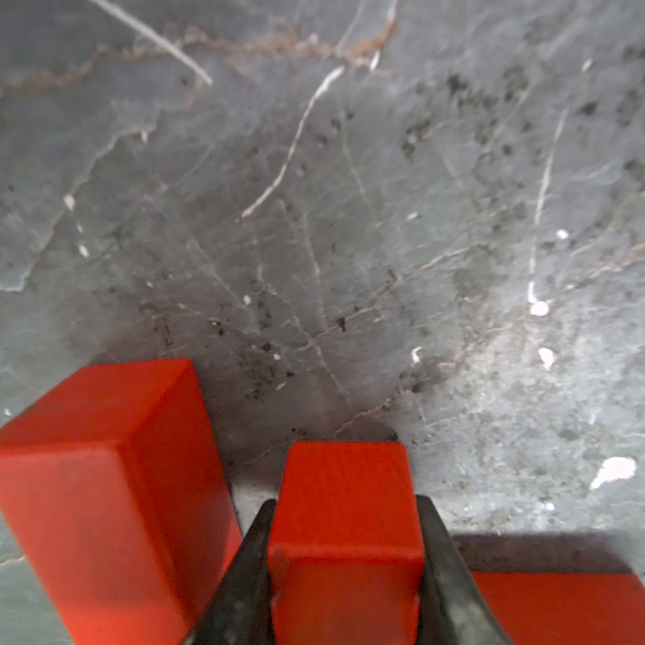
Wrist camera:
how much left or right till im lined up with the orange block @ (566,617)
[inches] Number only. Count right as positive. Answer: +2.3
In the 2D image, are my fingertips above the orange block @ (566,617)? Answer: yes
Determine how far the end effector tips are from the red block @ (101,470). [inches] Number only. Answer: 2.3
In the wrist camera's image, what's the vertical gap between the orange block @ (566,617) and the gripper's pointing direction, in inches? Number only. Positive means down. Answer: +1.0
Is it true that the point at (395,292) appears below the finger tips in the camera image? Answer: no
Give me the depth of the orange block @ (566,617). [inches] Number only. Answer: 3.9
